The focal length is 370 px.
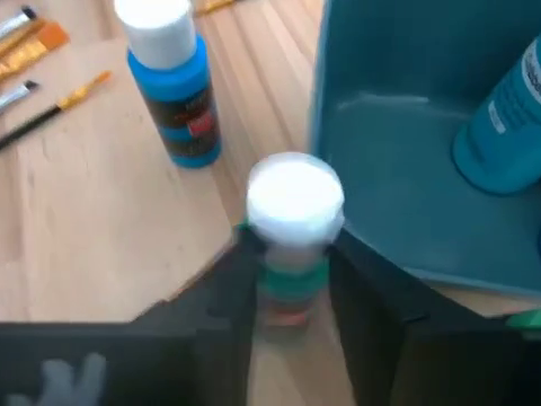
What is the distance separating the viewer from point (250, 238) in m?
0.10

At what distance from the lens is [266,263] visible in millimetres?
105

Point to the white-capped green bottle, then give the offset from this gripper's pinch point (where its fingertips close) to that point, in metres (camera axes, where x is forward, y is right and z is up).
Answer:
(289, 244), offset (-0.013, -0.004, 0.008)

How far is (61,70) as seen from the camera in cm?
23.9

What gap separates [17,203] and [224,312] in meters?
0.20

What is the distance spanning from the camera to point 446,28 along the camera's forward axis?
0.609 feet

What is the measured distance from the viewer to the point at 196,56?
0.15 meters

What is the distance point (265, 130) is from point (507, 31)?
5.30 inches

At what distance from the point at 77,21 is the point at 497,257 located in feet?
1.01

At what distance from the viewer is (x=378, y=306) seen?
0.07m

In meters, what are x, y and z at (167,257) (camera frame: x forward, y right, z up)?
(0.193, -0.055, -0.029)

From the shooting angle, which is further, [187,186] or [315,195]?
[187,186]

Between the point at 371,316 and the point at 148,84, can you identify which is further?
the point at 148,84

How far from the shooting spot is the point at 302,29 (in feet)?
0.85

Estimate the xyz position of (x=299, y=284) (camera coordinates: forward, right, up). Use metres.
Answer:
(0.114, 0.009, -0.026)

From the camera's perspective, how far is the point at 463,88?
0.710 ft

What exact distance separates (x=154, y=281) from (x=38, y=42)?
0.19 meters

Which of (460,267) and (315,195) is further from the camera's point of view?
(460,267)
